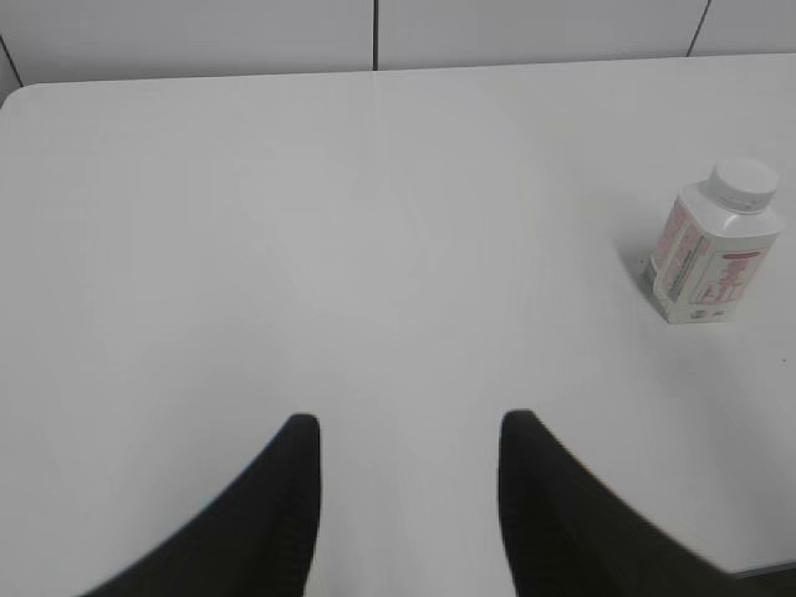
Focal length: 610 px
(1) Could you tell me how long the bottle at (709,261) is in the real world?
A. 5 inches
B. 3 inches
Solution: A
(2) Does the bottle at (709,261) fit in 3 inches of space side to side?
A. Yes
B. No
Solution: A
